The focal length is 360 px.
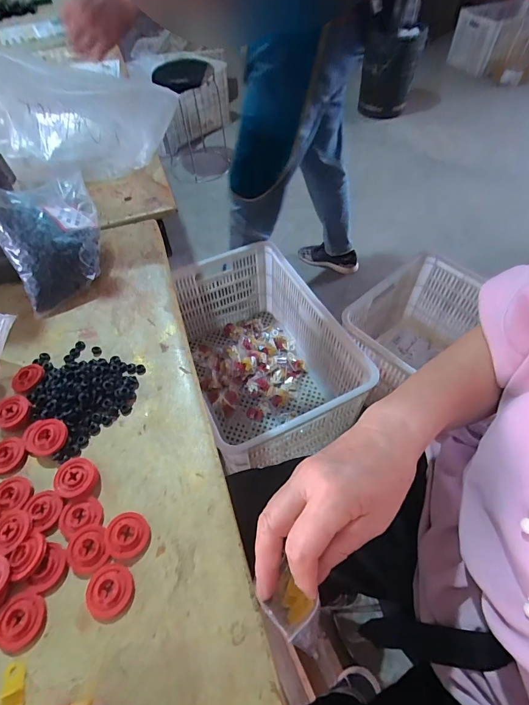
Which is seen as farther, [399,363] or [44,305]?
[399,363]

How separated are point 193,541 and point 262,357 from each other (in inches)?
37.33

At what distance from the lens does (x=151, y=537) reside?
279mm

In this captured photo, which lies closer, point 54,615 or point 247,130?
point 54,615

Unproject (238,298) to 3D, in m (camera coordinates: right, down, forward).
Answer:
(-0.094, -0.196, 1.291)

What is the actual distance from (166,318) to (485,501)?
356mm

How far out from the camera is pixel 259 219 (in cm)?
111.2

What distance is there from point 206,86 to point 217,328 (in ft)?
3.984

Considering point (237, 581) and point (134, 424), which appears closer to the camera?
point (237, 581)

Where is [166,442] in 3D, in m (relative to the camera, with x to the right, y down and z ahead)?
(-0.090, 0.083, 0.325)

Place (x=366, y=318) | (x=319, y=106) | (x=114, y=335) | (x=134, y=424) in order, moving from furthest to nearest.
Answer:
1. (x=366, y=318)
2. (x=319, y=106)
3. (x=114, y=335)
4. (x=134, y=424)

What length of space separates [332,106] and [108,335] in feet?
3.239

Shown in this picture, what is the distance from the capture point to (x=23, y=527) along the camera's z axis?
280 millimetres

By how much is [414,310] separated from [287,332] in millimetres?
455

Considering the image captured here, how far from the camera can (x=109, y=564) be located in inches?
10.44

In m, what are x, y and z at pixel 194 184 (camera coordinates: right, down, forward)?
(-0.390, -0.936, 1.978)

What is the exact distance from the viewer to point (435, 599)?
12.92 inches

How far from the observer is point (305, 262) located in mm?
1560

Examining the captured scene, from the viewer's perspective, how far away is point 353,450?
0.251 m

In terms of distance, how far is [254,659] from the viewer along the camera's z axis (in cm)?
23.5

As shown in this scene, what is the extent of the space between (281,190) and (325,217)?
34.7 cm

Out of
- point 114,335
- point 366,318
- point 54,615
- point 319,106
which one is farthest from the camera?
point 366,318

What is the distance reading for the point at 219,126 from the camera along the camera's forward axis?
83.57 inches
